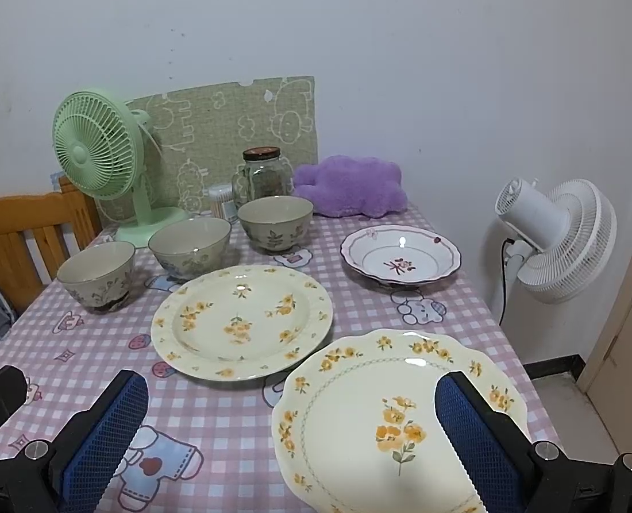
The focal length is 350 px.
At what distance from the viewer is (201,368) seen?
306 mm

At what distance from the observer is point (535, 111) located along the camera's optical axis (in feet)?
2.261

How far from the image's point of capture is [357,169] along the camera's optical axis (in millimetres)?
675

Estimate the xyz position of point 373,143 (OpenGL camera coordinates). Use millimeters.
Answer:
(126, 243, -730)

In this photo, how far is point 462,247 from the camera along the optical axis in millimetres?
852

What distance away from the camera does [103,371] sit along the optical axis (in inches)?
13.33

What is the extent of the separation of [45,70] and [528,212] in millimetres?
1127

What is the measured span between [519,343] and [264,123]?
1052 mm

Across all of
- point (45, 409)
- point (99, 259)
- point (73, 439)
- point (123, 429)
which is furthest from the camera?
point (99, 259)

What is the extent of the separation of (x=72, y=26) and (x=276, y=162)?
609 millimetres

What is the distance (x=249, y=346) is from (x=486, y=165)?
689mm

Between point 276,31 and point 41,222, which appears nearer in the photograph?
point 276,31

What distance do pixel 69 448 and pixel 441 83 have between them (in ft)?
2.661

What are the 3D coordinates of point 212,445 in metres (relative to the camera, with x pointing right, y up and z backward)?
(-0.088, -0.164, -0.266)

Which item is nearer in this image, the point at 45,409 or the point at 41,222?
the point at 45,409

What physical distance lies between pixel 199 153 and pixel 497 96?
688 millimetres

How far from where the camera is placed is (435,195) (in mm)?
786

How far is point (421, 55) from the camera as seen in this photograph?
0.641 metres

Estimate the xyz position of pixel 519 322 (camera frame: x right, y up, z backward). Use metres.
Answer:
(0.667, -0.205, -1.006)

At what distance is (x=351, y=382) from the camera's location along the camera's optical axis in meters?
0.315

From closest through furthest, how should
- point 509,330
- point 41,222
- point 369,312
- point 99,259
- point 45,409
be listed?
1. point 45,409
2. point 369,312
3. point 99,259
4. point 41,222
5. point 509,330

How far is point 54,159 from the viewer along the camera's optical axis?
692 millimetres

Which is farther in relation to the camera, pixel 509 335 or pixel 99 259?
pixel 509 335
